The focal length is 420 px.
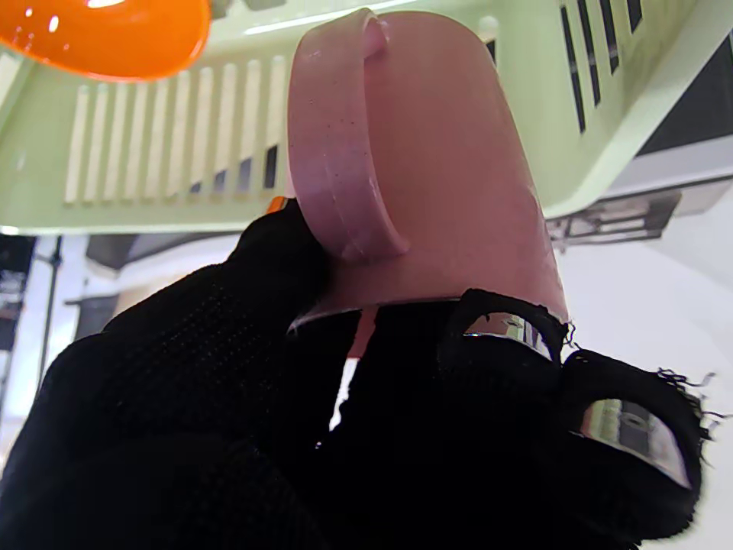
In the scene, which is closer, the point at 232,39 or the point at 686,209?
the point at 232,39

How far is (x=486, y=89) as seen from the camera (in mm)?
127

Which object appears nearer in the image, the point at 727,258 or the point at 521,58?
the point at 521,58

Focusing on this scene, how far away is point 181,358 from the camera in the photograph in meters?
0.062

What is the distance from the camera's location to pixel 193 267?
2.247 feet

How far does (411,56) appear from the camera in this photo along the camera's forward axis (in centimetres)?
12.0

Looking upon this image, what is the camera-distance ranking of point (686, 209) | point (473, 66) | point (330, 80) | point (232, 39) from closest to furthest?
point (330, 80) < point (473, 66) < point (232, 39) < point (686, 209)

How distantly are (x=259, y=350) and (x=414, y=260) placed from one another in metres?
0.048

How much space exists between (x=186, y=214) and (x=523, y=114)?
0.232 m

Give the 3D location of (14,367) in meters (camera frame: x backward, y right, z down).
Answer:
(-2.273, -2.080, 0.548)

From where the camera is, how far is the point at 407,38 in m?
0.122

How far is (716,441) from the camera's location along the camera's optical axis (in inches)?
12.21

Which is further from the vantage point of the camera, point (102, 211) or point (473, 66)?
point (102, 211)

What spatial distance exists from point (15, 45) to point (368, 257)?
0.968 feet

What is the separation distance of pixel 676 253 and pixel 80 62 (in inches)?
18.08

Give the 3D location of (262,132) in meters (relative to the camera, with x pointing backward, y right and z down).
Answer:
(-0.298, -0.076, -0.102)

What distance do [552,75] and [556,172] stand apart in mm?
51

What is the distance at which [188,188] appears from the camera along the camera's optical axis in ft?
1.005

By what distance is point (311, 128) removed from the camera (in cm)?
9.5

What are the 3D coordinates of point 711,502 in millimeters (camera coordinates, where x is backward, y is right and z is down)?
(-304, 239, 158)

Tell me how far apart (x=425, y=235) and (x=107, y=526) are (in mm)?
87

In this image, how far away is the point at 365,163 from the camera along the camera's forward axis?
9.2cm

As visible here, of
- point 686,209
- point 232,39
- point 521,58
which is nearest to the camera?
point 521,58
